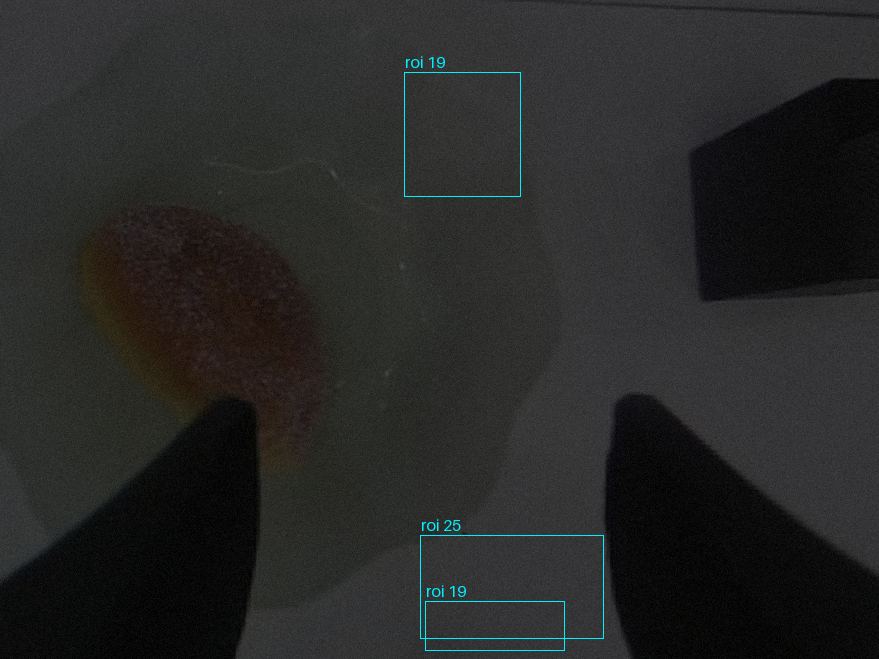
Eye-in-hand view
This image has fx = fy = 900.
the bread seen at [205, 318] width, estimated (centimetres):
7
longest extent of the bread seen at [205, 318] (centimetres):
11
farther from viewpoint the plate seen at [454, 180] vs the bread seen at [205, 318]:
plate
